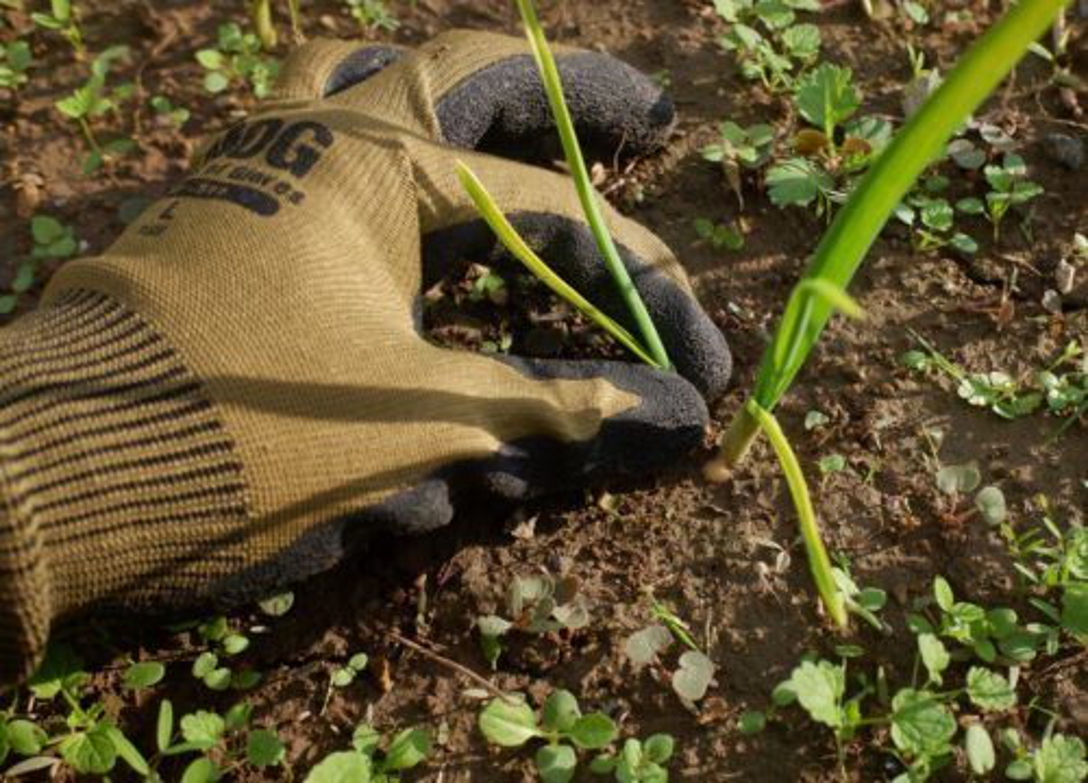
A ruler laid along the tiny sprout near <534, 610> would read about 0.03 m.
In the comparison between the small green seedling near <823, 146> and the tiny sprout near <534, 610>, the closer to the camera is the tiny sprout.
